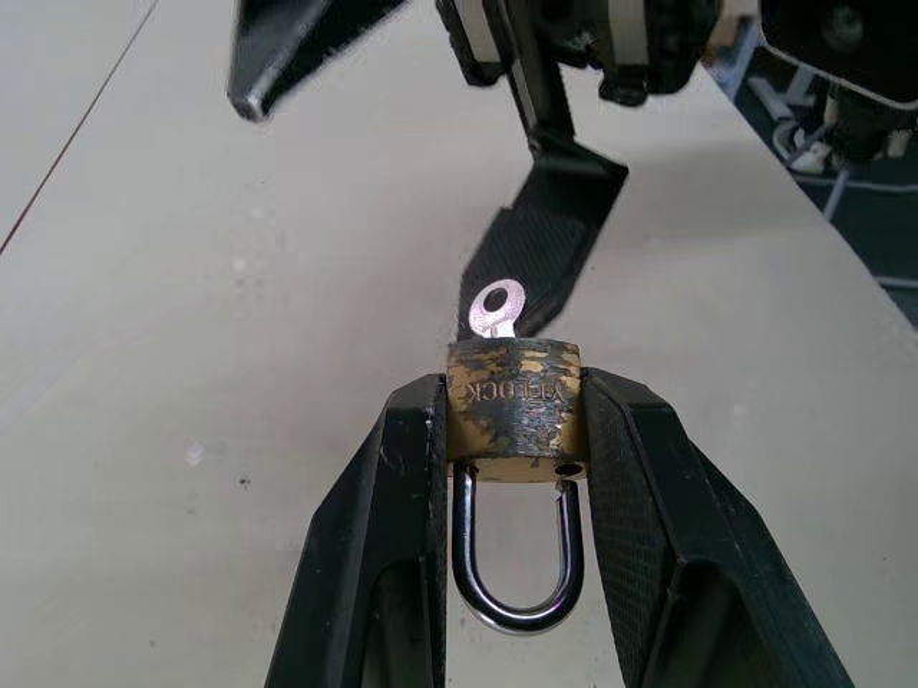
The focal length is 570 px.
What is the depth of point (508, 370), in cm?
9.3
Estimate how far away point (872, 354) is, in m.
0.222
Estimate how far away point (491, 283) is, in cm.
12.2
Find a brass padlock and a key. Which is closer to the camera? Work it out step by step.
Brass padlock: pixel (515, 409), depth ≈ 9.0 cm
Key: pixel (498, 307), depth ≈ 11.7 cm
Compare the depths: 9.0 < 11.7
Answer: brass padlock
